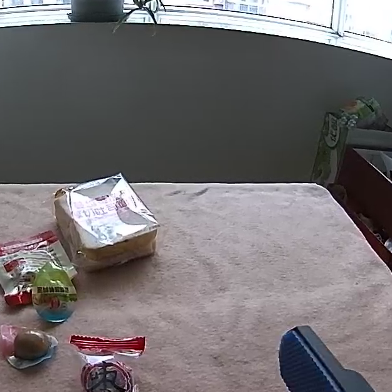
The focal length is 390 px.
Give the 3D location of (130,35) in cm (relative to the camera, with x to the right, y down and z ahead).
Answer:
(-13.8, -37.3, 83.2)

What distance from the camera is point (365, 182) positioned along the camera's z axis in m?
0.89

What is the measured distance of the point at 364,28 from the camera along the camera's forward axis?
5.759 feet

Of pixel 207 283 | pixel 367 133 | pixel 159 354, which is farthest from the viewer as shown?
pixel 367 133

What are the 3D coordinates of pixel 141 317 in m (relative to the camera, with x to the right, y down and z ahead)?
(-0.045, 0.104, 0.318)

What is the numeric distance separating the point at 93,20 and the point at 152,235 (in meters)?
0.65

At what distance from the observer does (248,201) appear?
0.52 meters

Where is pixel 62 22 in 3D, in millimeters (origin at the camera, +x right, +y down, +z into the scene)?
(-288, -406, 789)

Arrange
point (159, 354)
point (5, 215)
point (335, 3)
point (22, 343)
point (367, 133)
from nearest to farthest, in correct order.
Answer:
point (22, 343)
point (159, 354)
point (5, 215)
point (367, 133)
point (335, 3)

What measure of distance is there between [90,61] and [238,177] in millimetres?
501

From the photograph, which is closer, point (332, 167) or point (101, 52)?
point (101, 52)

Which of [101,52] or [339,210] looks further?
[101,52]

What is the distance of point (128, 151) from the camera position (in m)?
0.96

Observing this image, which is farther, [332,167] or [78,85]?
[332,167]

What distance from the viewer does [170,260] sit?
396mm

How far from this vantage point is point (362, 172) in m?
0.89

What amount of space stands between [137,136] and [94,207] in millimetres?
580

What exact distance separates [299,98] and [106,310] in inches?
33.39

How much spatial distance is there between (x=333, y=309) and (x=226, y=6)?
1556 millimetres

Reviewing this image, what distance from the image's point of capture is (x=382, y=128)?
99.0cm

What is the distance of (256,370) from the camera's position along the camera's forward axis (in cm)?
28.1

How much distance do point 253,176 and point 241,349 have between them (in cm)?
81.2

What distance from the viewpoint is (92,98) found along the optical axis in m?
0.88
